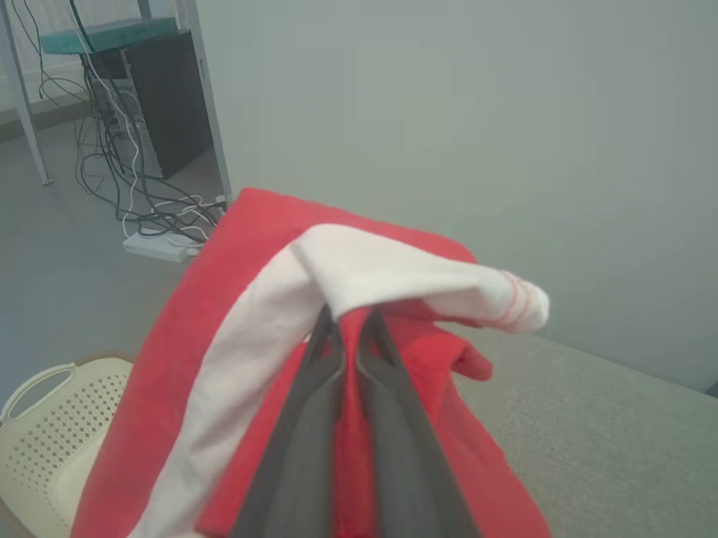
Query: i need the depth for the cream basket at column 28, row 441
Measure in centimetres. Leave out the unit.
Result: 51.4
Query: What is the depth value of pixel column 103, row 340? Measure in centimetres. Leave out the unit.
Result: 81.4
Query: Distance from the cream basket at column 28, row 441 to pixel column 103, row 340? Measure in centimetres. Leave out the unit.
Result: 32.6
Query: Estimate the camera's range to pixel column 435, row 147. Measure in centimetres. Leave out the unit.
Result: 55.0
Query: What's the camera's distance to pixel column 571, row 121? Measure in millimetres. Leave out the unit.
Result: 449
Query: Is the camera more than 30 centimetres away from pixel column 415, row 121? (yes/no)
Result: yes
